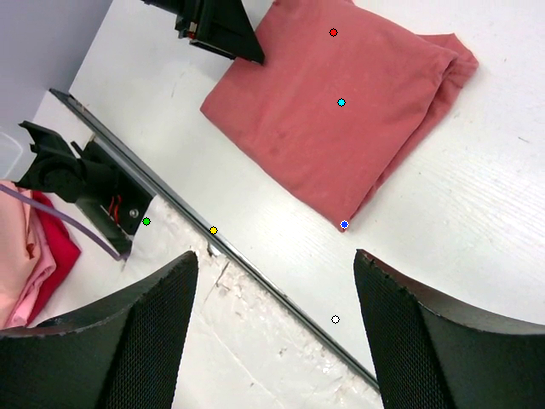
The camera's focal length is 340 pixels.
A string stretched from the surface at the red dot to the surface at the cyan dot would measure 86 millimetres.
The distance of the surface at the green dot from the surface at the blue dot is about 304 millimetres.
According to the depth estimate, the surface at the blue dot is 353 millimetres from the camera.
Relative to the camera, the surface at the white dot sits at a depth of 369 millimetres.
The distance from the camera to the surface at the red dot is 383 millimetres.
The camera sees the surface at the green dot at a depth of 499 millimetres.
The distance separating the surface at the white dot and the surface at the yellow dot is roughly 197 millimetres.
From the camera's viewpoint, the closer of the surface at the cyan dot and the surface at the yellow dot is the surface at the cyan dot.
